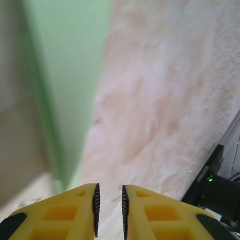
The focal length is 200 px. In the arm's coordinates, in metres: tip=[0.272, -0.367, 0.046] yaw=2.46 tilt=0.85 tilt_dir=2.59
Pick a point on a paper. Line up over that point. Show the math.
Paper: at (70, 75)
Where the gripper would land: (70, 168)
Error right in the image ≈ 0.003 m
Error up in the image ≈ 0.052 m
Image right, in the arm's axes = (cos(yaw), sin(yaw)) = (cos(2.46), sin(2.46)) = (-0.777, 0.630)
Image up, in the arm's axes = (-sin(yaw), cos(yaw)) = (-0.630, -0.777)
Move = error right · image right + error up · image up = 0.003 · (-0.777, 0.630) + 0.052 · (-0.630, -0.777) = (-0.035, -0.039) m
New position = tip + move = (0.272, -0.367) + (-0.035, -0.039) = (0.237, -0.406) m
Length of the move = √((-0.035)² + (-0.039)²) = 0.052 m
Lined up to begin with (within 0.02 m)? 0.052 ≥ 0.02, so no
